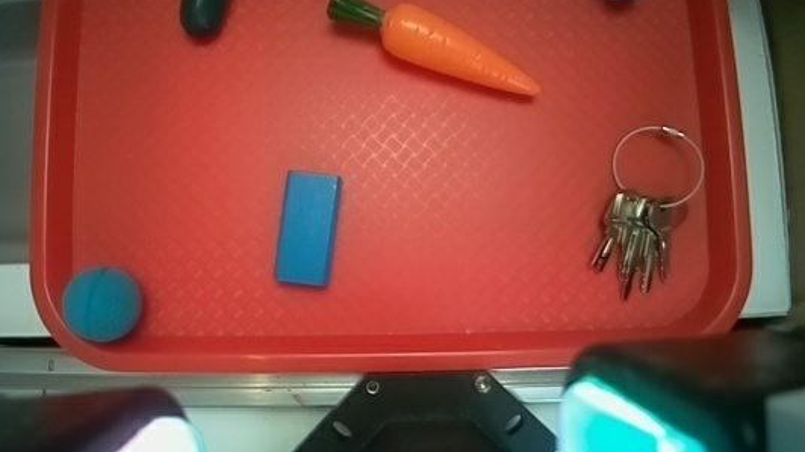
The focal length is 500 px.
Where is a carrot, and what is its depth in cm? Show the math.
Pixel: (441, 43)
Edges: (424, 68), (445, 21)
Span in the image = √((445 - 424)² + (68 - 21)²) = 51 px
Real span ≈ 2.8 cm
Depth = focal length · real span / span in the image = 500 · 2.8 / 51 = 27.5 cm
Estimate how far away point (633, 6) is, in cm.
29.5
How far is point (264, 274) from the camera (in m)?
0.28
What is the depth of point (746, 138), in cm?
29.4
